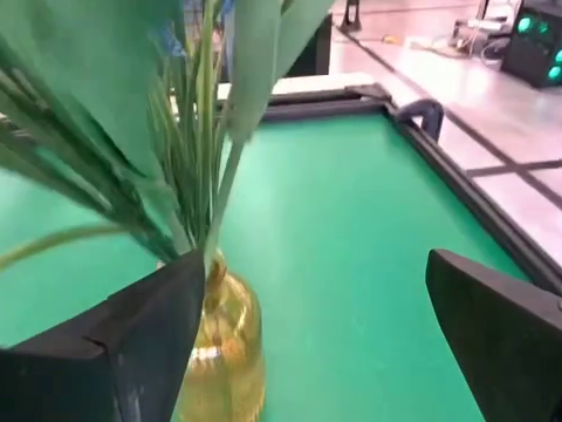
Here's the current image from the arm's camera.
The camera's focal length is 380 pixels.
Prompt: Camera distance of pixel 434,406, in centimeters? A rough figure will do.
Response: 25 centimeters

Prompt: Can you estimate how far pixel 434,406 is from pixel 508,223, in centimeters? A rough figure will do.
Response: 20 centimeters

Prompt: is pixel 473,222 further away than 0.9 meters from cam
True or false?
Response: False

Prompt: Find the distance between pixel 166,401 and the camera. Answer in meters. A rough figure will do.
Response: 0.08 meters

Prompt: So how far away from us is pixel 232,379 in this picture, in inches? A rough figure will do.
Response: 8 inches

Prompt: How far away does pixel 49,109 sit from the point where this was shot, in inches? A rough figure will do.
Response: 4 inches

